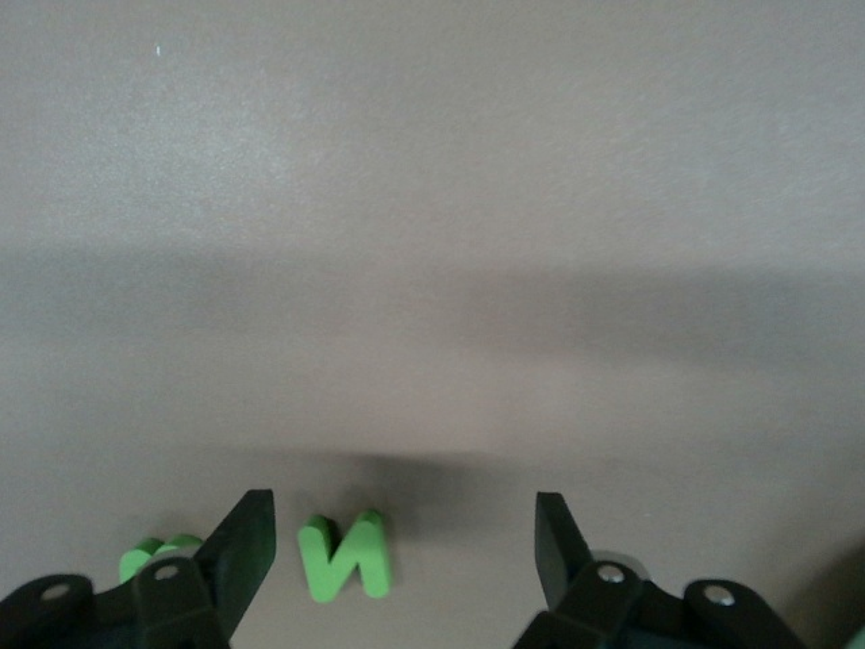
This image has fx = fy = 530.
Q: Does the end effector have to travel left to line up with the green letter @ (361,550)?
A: yes
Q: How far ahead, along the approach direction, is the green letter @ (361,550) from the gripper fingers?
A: 23 mm
